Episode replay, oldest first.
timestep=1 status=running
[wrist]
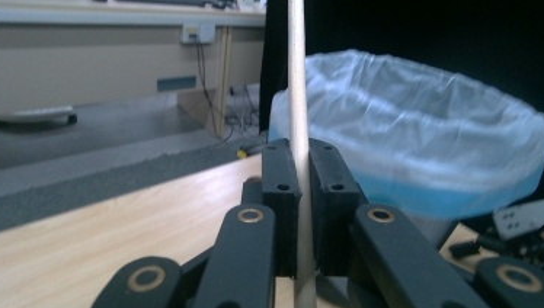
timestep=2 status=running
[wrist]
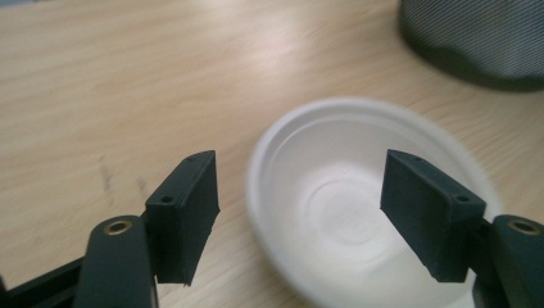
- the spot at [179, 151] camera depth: 0.21 meters
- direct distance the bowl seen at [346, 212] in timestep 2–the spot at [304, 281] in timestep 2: 0.05 meters
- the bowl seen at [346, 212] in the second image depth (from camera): 0.19 meters
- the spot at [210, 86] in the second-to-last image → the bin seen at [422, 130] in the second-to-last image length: 1.60 meters
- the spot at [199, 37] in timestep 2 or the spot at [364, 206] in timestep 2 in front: the spot at [364, 206] in timestep 2
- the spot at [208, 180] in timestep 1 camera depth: 0.59 meters
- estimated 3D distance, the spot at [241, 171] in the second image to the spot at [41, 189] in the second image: 0.13 meters
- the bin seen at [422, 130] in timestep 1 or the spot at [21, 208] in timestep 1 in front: the bin seen at [422, 130] in timestep 1
